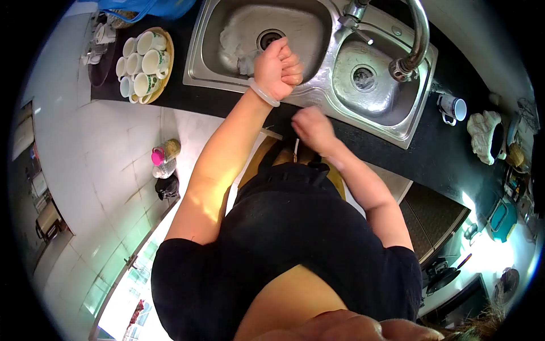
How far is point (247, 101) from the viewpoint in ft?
0.870

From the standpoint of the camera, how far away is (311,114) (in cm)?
38.4

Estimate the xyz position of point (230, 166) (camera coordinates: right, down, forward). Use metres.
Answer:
(-0.083, -0.012, 0.297)

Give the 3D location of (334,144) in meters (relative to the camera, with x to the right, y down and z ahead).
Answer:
(0.130, -0.066, 0.388)

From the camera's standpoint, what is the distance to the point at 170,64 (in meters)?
0.398

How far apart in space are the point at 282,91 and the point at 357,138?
0.297 meters

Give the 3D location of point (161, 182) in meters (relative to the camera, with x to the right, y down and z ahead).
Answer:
(-1.211, 0.095, 1.508)

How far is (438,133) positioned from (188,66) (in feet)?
2.789

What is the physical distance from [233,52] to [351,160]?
1.734 ft

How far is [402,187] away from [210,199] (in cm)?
143.4

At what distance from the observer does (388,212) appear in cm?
27.2

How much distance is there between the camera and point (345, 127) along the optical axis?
46.0 cm

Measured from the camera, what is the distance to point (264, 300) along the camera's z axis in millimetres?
141

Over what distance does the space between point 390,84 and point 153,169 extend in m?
1.917

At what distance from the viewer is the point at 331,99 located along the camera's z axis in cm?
43.2

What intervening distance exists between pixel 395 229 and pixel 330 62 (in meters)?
0.424

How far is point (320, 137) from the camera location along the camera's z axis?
1.248ft

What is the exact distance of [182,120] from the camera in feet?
4.508
